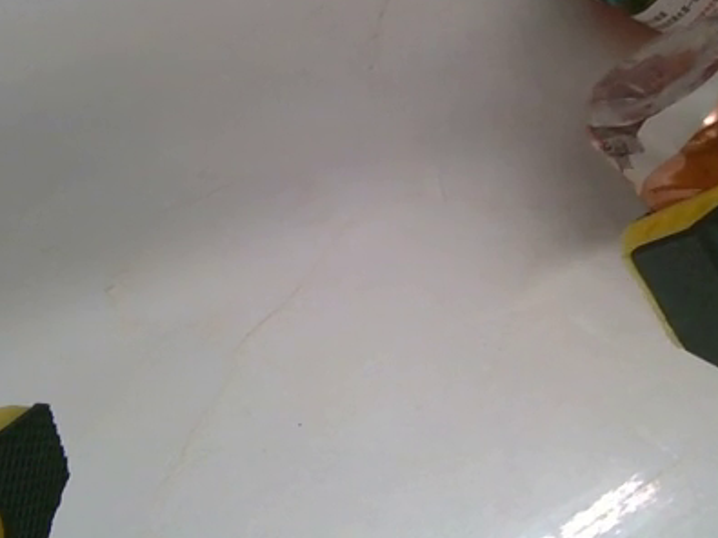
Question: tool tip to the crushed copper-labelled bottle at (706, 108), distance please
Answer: 13.6 centimeters

